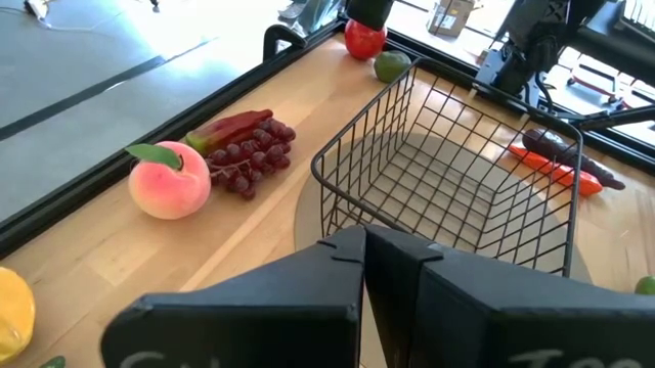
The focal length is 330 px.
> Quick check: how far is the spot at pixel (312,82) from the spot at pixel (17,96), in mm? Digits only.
1768
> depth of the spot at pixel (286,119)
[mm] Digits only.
512
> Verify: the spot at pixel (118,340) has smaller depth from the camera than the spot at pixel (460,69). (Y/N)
Y
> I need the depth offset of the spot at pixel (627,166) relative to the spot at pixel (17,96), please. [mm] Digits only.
-953
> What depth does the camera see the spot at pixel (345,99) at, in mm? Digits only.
575
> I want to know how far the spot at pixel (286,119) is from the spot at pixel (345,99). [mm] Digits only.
123
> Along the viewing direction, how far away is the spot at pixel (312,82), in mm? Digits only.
594
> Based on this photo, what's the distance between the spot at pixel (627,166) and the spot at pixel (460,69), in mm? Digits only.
368
